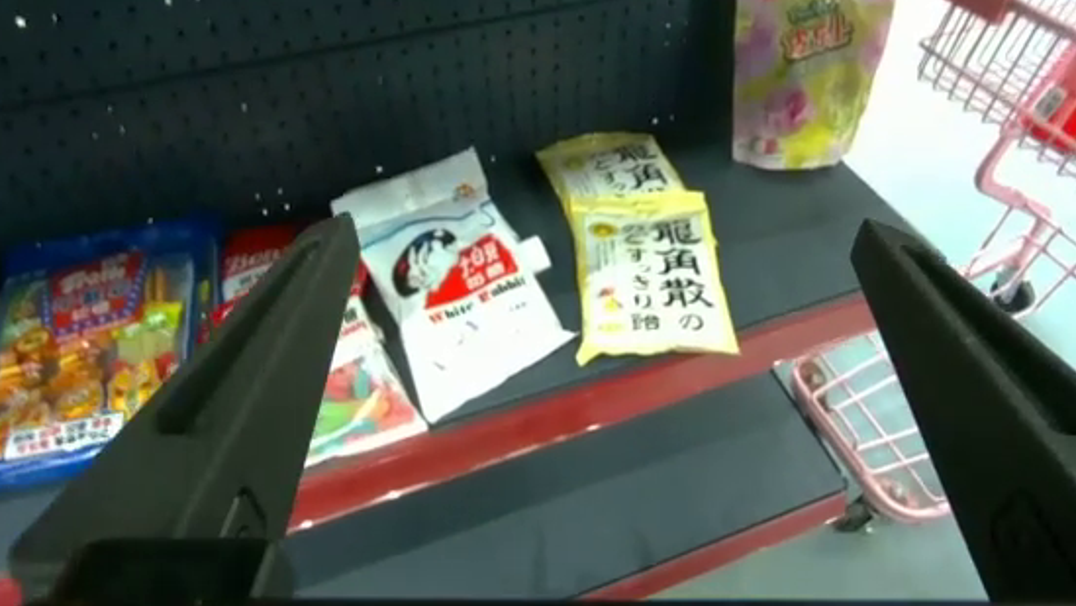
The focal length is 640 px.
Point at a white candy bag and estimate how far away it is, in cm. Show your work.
Position in the image: (447, 257)
Edges: (391, 307), (537, 241)
Apparent size = √((537 - 391)² + (307 - 241)²) = 160 px
Physical size ≈ 14.2 cm
Depth = focal length · physical size / apparent size = 640 · 14.2 / 160 = 56.8 cm
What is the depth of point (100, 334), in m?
0.507
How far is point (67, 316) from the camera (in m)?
0.519
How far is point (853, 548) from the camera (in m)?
0.937
